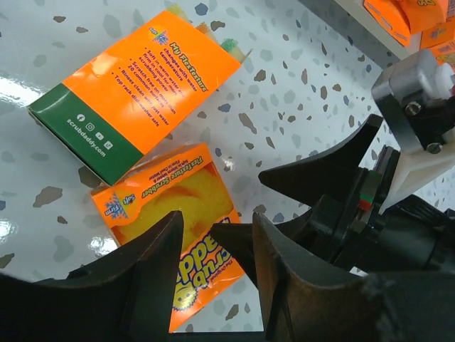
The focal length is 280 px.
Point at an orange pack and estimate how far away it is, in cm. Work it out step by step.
Location: (111, 112)
Opposite edges: (68, 148), (196, 29)
Apparent span = √((196 - 68)² + (148 - 29)²) = 175 px
True span ≈ 12.0 cm
Depth = focal length · true span / apparent span = 280 · 12.0 / 175 = 19.2 cm
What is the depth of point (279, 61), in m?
0.342
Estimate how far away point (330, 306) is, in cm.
4.6
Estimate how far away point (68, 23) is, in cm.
22.5
